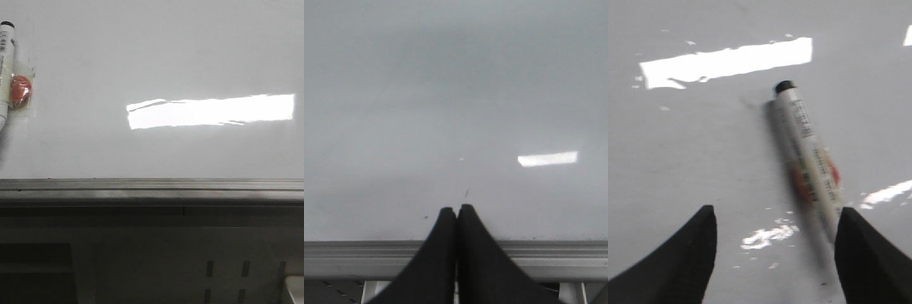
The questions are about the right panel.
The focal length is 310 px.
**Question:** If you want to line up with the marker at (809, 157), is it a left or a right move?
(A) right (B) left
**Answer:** (A)

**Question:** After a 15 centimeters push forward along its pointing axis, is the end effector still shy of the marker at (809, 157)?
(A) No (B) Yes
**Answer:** (A)

